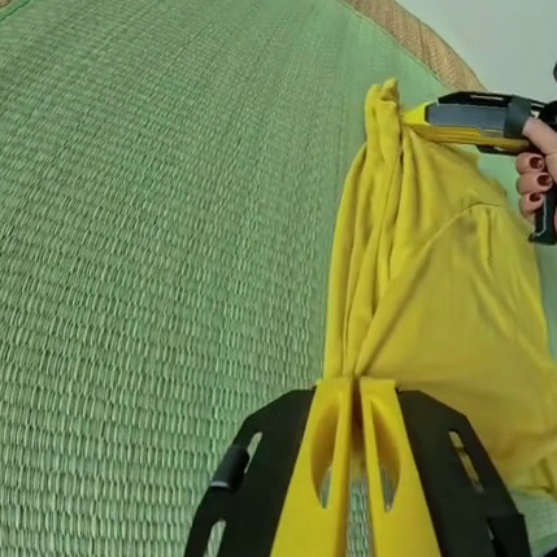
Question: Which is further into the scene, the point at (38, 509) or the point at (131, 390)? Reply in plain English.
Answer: I think the point at (131, 390).

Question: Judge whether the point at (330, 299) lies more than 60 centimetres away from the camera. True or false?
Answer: false

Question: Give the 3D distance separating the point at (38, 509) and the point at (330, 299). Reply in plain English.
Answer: It's about 23.7 centimetres.

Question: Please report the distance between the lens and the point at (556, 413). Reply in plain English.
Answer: Around 37.1 centimetres.

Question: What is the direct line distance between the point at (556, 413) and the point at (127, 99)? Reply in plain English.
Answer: That's roughly 58.8 centimetres.

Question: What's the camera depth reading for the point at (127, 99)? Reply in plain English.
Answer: 27.8 centimetres, roughly.

